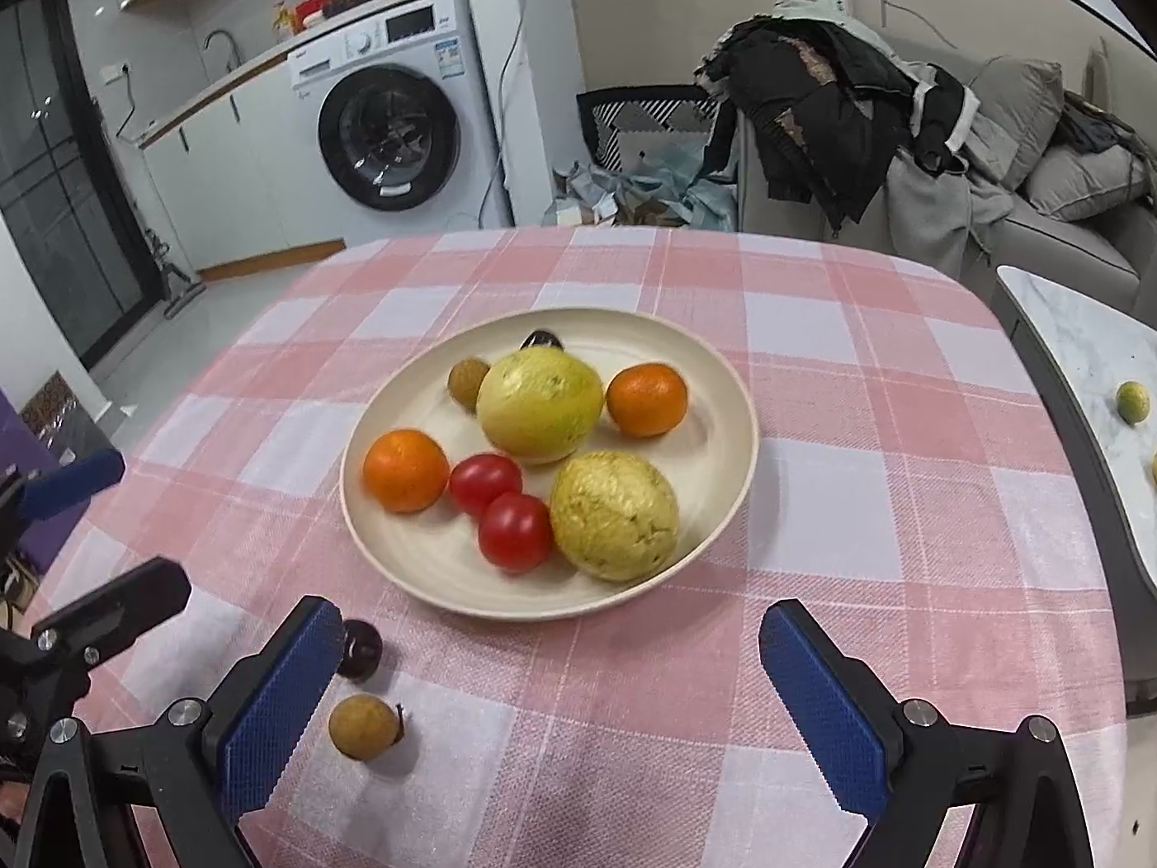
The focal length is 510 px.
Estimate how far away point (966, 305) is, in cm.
29.7
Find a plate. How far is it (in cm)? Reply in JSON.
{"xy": [429, 555], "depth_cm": 21.9}
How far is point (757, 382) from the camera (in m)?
0.27
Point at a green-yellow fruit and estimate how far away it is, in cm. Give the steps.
Position in the image: (612, 507)
Edge pixels: (614, 451), (614, 581)
Span in the image = 581 - 451 = 130 px
Actual span ~ 4.7 cm
Depth = focal length * actual span / span in the image = 510 * 4.7 / 130 = 18.4 cm
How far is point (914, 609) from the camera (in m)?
0.17
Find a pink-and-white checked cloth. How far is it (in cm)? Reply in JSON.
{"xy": [603, 786], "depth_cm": 14.8}
